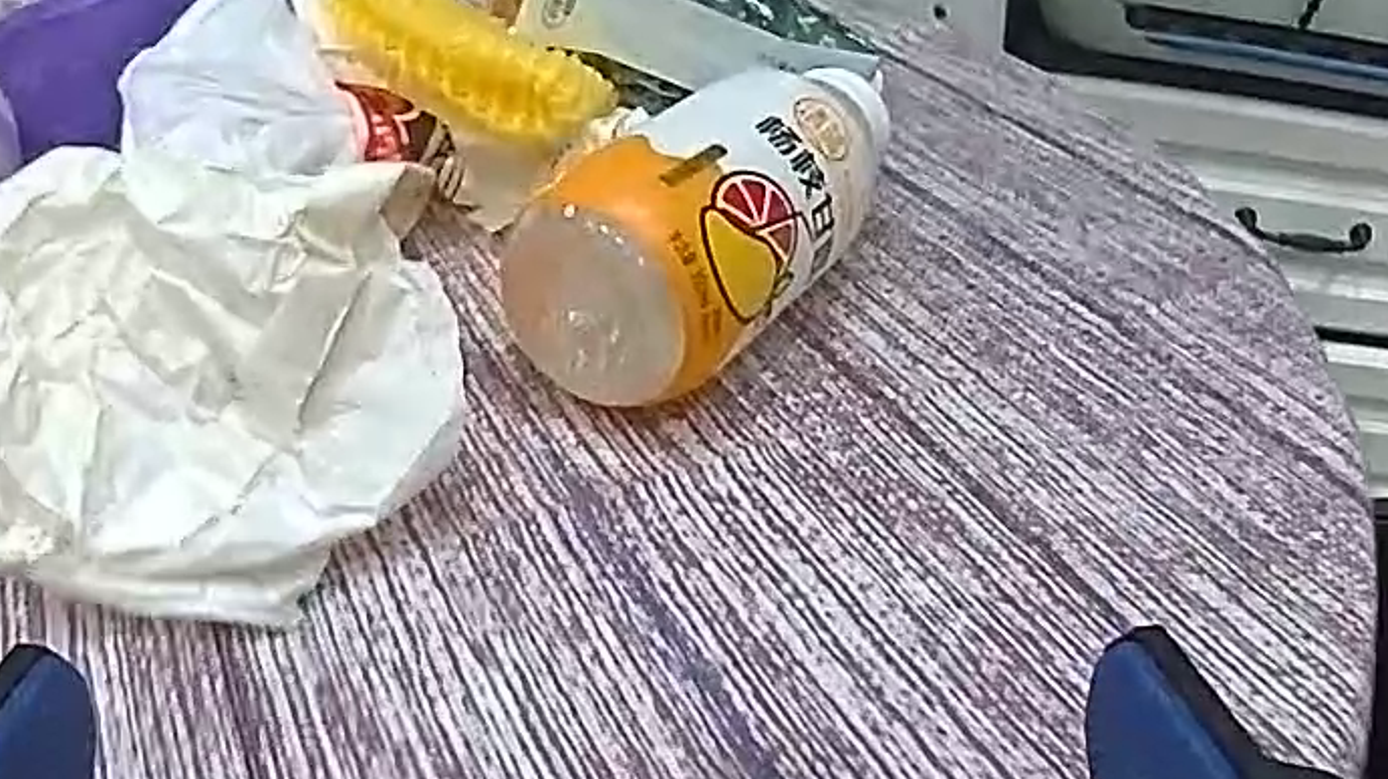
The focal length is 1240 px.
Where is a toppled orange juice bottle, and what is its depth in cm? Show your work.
Position in the image: (669, 240)
Edge pixels: (626, 138), (784, 310)
Span in pixels = √((784 − 626)² + (310 − 138)²) = 234 px
Physical span ≈ 5.6 cm
Distance from the camera = focal length × physical span / span in pixels = 1240 × 5.6 / 234 = 29.7 cm
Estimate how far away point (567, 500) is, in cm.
27.6
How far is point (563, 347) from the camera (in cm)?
29.4
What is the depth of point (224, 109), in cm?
33.0
